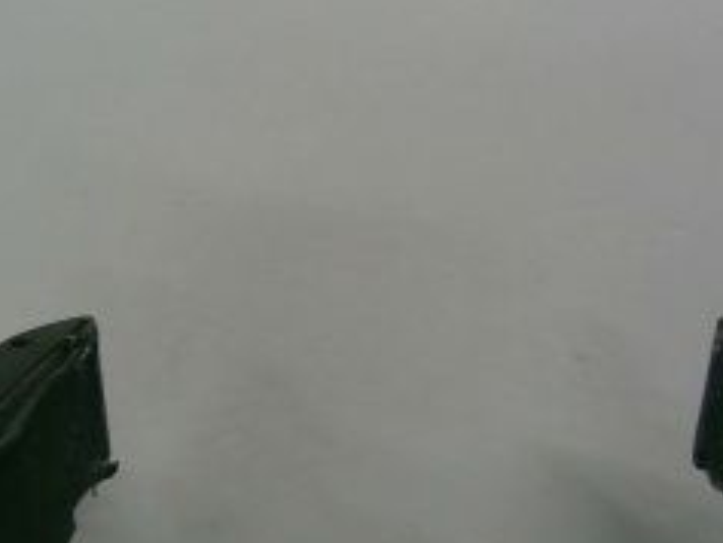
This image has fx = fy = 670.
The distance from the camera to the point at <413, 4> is 8 inches.
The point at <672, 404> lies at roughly 5 inches from the camera.
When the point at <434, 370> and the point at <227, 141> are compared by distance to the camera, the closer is the point at <434, 370>.
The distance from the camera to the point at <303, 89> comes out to 7 inches.
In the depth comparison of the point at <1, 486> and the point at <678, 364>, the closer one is the point at <1, 486>.
